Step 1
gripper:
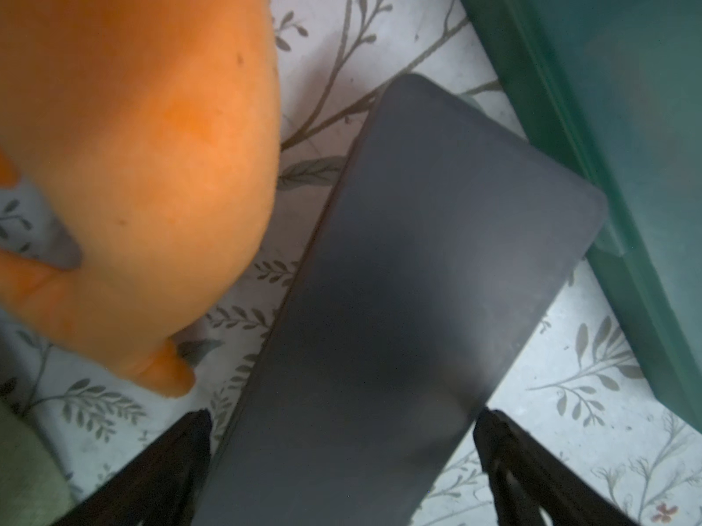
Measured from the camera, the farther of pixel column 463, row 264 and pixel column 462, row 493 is pixel column 462, row 493.
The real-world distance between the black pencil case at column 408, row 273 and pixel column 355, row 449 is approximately 5.3 cm.
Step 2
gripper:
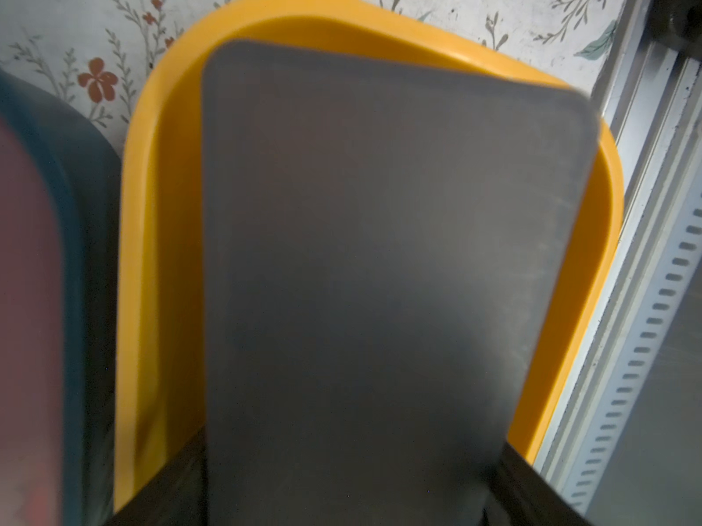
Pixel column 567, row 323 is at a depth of 11.3 cm.
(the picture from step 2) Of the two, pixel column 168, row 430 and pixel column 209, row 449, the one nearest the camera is pixel column 209, row 449.
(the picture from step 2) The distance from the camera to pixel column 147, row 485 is 6.6 cm.
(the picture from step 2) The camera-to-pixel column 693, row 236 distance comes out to 19.7 cm.
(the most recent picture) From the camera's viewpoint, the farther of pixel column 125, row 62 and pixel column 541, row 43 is pixel column 541, row 43.
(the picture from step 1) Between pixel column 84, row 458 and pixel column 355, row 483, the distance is 11.0 cm.
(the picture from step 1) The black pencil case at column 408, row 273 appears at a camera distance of 7.8 cm.
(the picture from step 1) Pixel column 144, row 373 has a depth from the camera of 9.4 cm.
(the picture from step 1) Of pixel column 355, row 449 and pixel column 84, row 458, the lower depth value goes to pixel column 355, row 449.
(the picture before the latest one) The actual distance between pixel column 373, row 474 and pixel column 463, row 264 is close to 6.6 cm.
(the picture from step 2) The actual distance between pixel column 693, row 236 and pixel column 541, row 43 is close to 17.1 cm.
